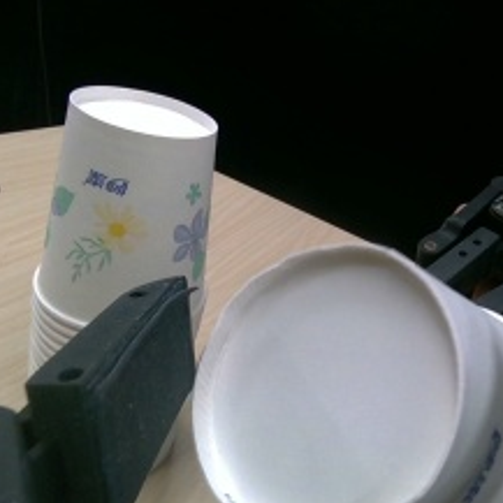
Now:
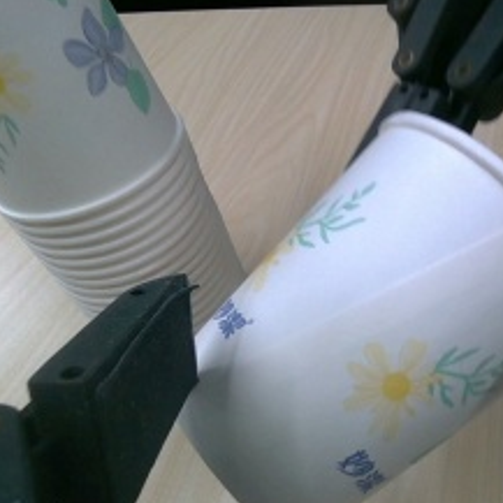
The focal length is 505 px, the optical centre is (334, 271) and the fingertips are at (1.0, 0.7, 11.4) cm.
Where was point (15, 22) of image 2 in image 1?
[159, 204]
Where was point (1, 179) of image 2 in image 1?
[65, 284]
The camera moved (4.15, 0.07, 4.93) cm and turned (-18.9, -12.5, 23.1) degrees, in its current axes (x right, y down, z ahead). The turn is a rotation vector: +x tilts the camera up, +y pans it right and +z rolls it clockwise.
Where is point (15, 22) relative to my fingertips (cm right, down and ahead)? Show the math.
Match in image 1: (159, 204)
Lens distortion: small
Without the rotation = (159, 204) rotated by (18.9, 12.5, -23.1) degrees = (219, 91)
Parallax in x = 219 - 15 = 204 px
Pixels from centre = 219 - 334 = -115 px
Depth = (focal length * move right - pixels from centre * move ahead) / parallax = (505 * 4.15 - (-115) * 4.93) / 204 = (2095.75 - (-566.95)) / 204 = 2662.7 / 204 = 13.1 cm
Right of the camera ~ -8.4 cm
Down from the camera ~ -6.6 cm
From the fingertips = (right, down, depth) - fingertips = (-8.4, -6.6, 13.1) - (1.0, 0.7, 11.4) = (-9.4, -7.3, 1.7) cm
Between the fingers? no
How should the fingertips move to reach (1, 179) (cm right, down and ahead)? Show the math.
Match in image 1: (65, 284)
Lens distortion: small
Without the rotation = (65, 284) rotated by (18.9, 12.5, -23.1) degrees = (181, 201)
Parallax in x = 181 - 1 = 180 px
Pixels from centre = 181 - 334 = -153 px
Depth = (focal length * move right - pixels from centre * move ahead) / parallax = (505 * 4.15 - (-153) * 4.93) / 180 = (2095.75 - (-754.29)) / 180 = 2850.04 / 180 = 15.8 cm
Right of the camera = (x - centre x) * depth / focal length = (1 - 334) * 15.8 / 505 = -10.4 cm
Down from the camera = (y - centre y) * depth / focal length = (179 - 271) * 15.8 / 505 = -2.9 cm
From the fingertips = (right, down, depth) - fingertips = (-10.4, -2.9, 15.8) - (1.0, 0.7, 11.4) = (-11.4, -3.6, 4.4) cm
Between the fingers? no
